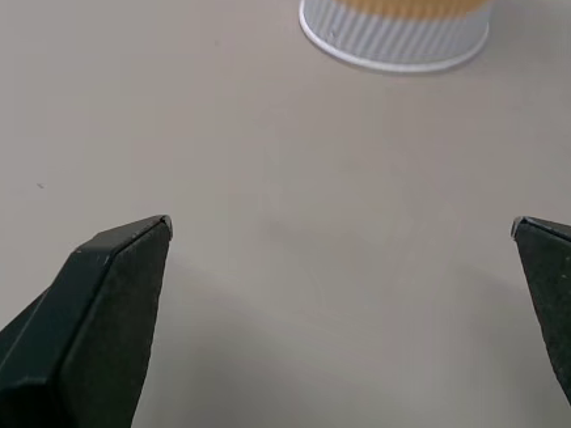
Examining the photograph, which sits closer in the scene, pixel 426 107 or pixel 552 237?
pixel 552 237

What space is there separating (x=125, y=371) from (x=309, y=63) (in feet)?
0.422

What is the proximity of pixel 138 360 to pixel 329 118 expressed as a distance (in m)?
0.101

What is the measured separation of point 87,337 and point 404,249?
0.262 feet

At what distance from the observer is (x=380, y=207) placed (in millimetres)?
133

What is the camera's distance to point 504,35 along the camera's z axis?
0.605 ft

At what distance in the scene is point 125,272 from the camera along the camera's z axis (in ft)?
0.251

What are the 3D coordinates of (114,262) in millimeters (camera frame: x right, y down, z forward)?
(-24, 7, 74)

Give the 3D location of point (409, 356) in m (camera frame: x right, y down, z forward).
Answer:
(0.025, 0.029, 0.106)

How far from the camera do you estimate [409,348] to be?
108mm

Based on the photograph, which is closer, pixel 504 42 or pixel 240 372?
pixel 240 372

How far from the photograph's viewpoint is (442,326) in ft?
0.360

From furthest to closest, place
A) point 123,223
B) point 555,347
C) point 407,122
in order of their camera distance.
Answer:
1. point 407,122
2. point 123,223
3. point 555,347

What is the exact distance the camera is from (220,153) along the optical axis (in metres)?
0.146

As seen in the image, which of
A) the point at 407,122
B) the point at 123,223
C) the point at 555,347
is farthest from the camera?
the point at 407,122

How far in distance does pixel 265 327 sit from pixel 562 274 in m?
0.058

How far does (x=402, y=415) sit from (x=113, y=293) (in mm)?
60

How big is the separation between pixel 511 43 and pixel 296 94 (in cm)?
8.3

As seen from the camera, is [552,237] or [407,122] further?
[407,122]

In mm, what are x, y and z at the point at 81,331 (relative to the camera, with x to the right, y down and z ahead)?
(-25, 14, 63)

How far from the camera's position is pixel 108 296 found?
0.229 feet

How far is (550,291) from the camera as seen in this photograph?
0.088 m

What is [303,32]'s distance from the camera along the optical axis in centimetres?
18.6
